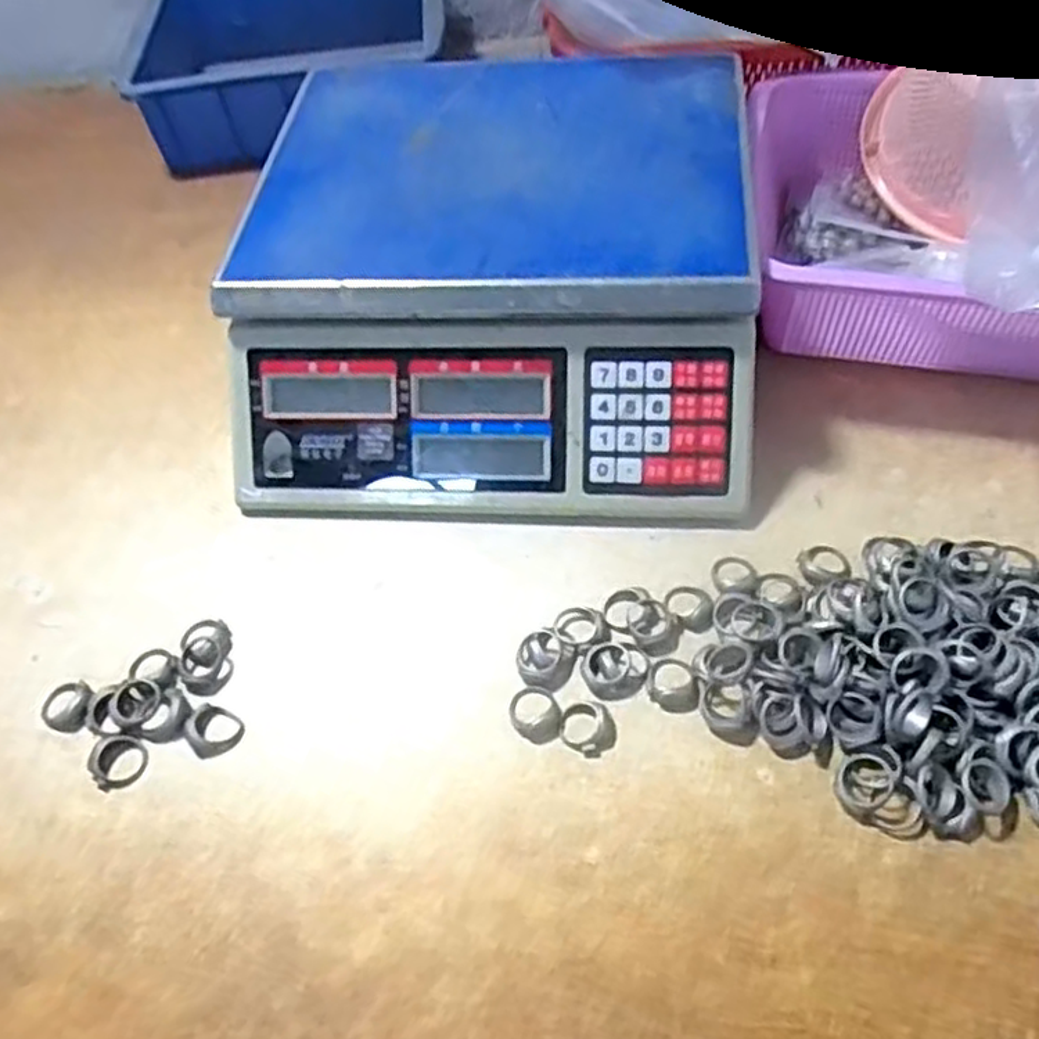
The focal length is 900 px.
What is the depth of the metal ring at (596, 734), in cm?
40.9
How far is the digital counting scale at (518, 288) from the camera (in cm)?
52.3
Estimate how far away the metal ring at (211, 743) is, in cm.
42.5
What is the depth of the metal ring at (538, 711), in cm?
41.6
